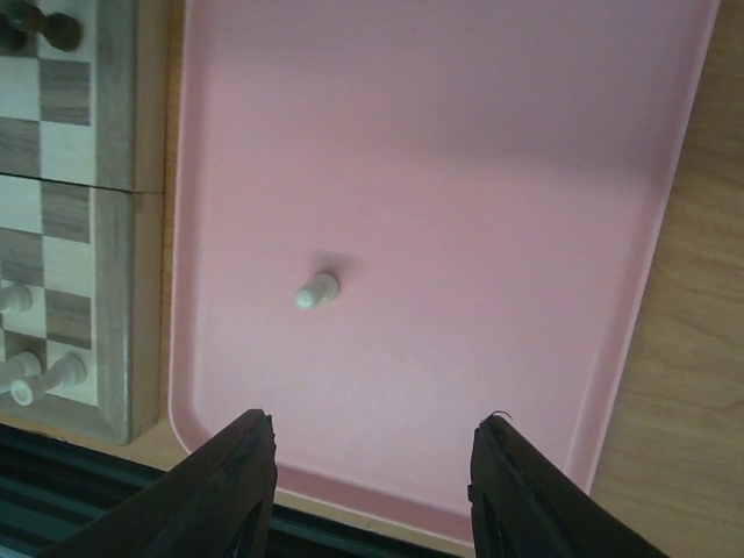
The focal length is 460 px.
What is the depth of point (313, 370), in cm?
24.2
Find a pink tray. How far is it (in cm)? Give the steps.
Location: (488, 140)
Endpoints: (174, 259), (645, 281)
Apparent size = √((645 − 174)² + (281 − 259)²) = 472 px
Actual size ≈ 22.6 cm
Depth = focal length × actual size / apparent size = 460 × 22.6 / 472 = 22.0 cm
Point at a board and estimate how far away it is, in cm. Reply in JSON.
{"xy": [70, 198], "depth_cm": 23.2}
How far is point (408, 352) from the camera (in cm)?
22.7
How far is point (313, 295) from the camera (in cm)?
20.9
